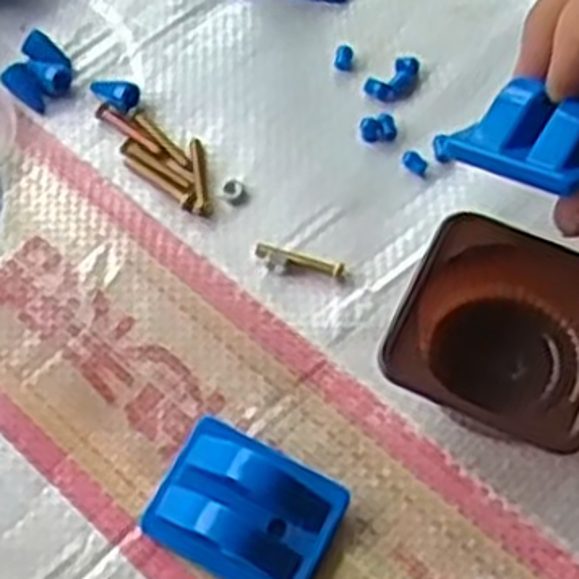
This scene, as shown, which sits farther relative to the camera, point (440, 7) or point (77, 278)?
point (440, 7)

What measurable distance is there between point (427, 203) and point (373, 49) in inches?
2.39

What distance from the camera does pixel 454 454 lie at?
0.308 meters

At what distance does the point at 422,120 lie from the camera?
14.13 inches

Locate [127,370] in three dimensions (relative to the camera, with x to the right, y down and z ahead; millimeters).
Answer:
(-45, 22, 323)

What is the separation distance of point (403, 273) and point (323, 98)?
6.7 centimetres

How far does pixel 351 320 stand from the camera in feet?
1.074

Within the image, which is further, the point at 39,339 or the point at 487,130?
the point at 39,339

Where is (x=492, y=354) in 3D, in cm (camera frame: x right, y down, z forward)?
(5.5, 1.7, 32.3)

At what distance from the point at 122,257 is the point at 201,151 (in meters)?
0.043

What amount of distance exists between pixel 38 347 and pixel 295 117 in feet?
0.349

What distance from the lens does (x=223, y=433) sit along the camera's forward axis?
305mm

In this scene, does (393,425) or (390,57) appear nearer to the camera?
(393,425)

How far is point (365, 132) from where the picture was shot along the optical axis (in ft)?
1.168

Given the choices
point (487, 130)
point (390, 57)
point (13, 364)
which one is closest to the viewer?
point (487, 130)

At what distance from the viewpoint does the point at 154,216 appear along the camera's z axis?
34.4 centimetres

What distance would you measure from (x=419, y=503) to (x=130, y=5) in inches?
7.54

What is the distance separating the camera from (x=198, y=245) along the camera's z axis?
0.340m

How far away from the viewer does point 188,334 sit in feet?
1.070

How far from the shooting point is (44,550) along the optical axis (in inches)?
11.83

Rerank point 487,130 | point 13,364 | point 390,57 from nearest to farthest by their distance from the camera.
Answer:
point 487,130 < point 13,364 < point 390,57

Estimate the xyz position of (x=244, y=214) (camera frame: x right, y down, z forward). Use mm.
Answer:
(-14, -22, 345)

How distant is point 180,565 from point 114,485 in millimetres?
28
